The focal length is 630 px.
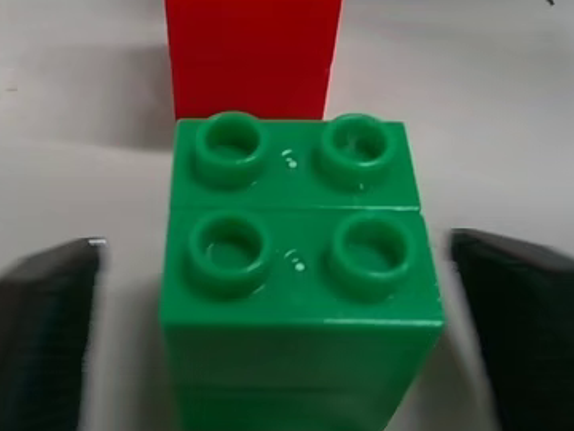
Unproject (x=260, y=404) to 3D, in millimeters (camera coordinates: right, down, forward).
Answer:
(-4, 26, 86)

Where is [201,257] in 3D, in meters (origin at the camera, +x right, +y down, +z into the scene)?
(-0.010, 0.005, 0.072)

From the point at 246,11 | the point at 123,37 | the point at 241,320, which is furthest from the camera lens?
the point at 123,37

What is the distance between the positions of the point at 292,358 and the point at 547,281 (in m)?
0.035

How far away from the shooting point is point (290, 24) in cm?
11.6

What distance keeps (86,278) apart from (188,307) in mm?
26

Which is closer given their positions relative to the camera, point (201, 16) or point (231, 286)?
point (231, 286)

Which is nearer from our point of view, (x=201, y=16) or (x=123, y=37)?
(x=201, y=16)

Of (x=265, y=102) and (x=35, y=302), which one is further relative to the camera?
(x=265, y=102)

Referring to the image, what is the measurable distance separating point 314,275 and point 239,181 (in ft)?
0.055

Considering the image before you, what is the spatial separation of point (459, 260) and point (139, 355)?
0.174 ft

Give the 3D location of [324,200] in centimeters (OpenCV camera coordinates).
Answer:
(0.5, -0.2, 8.4)

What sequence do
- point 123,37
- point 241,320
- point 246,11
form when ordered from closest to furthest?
1. point 241,320
2. point 246,11
3. point 123,37

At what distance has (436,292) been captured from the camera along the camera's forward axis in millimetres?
76

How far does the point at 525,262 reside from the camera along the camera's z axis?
0.090 m

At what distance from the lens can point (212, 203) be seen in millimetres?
82

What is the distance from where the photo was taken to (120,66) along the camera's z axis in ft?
0.469

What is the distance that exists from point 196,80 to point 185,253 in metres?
0.058

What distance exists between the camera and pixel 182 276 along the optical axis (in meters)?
0.074

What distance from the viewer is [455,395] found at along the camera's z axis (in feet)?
0.330

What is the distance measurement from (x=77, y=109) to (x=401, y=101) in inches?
2.79

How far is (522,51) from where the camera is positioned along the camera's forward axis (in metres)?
0.157

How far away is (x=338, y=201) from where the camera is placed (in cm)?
8.4
